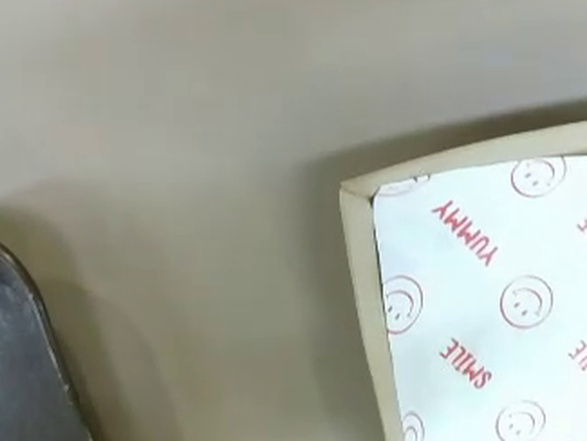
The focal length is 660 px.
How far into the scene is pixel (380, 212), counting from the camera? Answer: 19.3 centimeters.
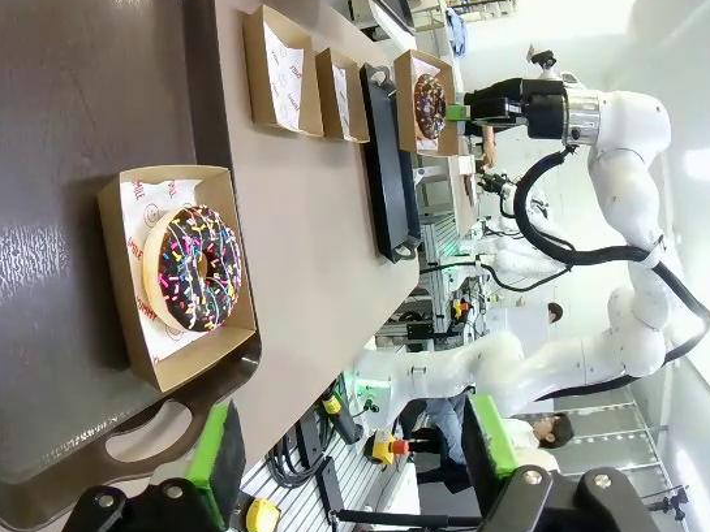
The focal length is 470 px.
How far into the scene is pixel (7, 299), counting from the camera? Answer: 21.2 centimeters.
